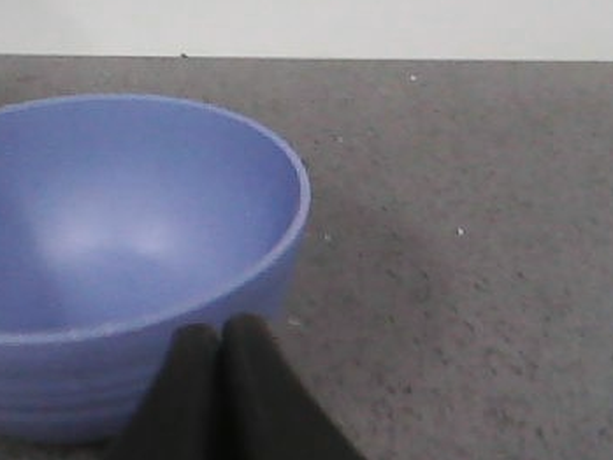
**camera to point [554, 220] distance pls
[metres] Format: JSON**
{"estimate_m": 0.403}

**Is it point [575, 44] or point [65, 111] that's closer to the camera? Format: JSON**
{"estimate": "point [65, 111]"}

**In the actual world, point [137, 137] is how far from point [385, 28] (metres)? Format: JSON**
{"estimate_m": 0.282}

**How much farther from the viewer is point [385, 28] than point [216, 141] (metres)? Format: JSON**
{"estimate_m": 0.246}

